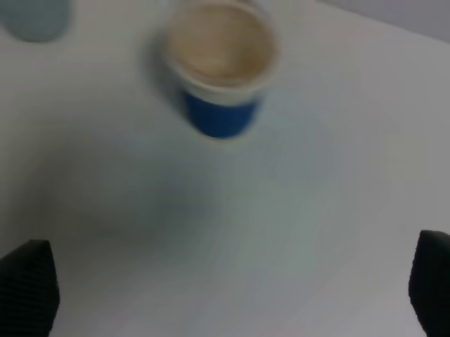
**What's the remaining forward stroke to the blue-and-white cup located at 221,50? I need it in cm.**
That'd be 20.3 centimetres.

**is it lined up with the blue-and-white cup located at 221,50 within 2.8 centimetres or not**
no

